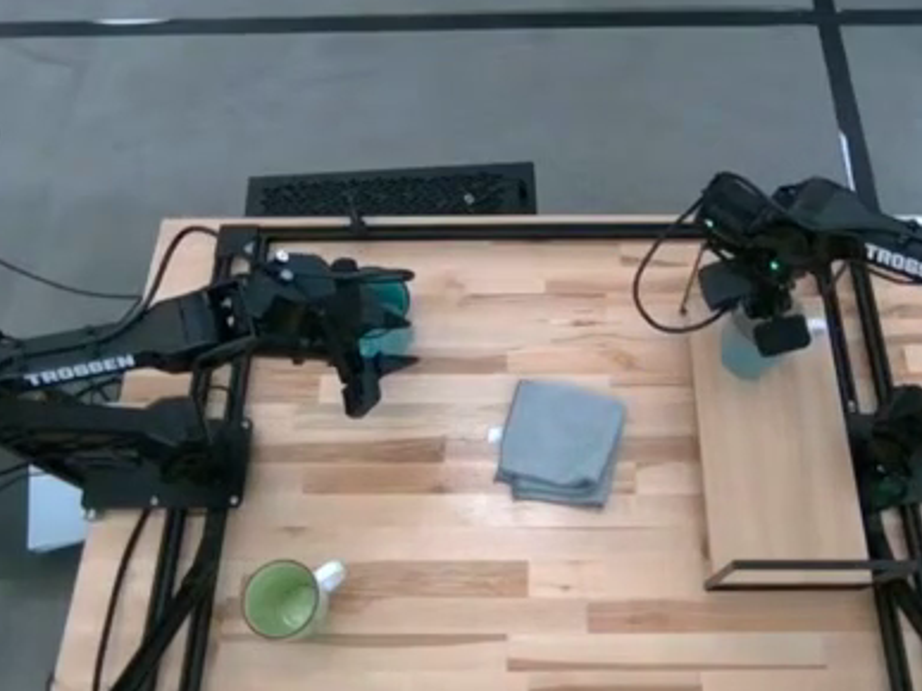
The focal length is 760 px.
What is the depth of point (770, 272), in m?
0.844
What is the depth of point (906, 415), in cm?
88.0
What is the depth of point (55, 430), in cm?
78.8
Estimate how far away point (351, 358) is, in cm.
85.5
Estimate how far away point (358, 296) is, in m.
0.806
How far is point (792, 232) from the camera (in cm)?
75.1
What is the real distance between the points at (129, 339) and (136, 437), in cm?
18.8
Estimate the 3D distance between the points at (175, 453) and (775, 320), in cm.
73.0
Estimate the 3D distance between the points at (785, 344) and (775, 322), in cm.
2.8
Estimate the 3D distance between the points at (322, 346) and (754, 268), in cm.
49.4
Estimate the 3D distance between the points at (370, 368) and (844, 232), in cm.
50.6
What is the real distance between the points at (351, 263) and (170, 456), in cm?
31.6
